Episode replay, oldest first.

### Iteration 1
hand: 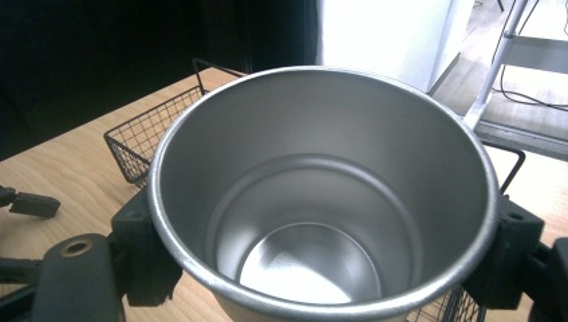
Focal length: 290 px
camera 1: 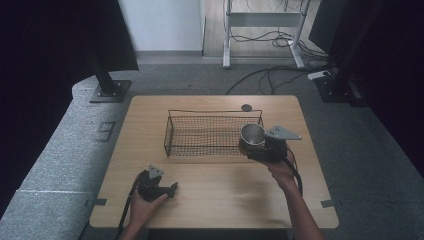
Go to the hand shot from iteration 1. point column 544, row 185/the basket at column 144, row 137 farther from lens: The basket at column 144, row 137.

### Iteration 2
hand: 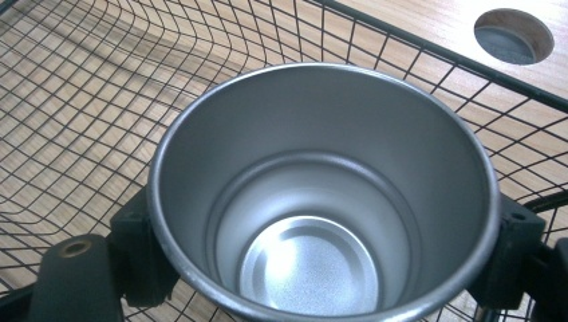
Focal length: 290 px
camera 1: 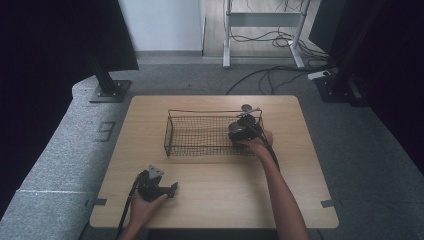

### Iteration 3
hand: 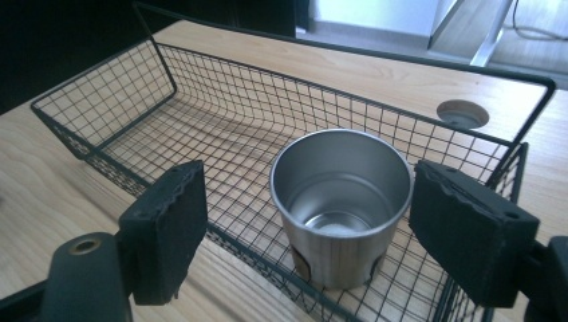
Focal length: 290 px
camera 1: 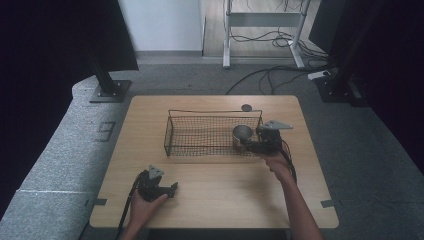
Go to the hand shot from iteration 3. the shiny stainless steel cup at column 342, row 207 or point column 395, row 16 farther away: Point column 395, row 16.
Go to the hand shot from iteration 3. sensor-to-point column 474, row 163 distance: 0.26 m.
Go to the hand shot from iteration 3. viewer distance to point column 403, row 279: 0.20 m.
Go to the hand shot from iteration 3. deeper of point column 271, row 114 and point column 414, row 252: Point column 271, row 114.
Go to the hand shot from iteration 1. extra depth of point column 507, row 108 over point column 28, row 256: 1.41 m.
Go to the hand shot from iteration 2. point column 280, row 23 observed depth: 0.20 m.
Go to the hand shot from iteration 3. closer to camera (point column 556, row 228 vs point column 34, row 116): Point column 556, row 228.
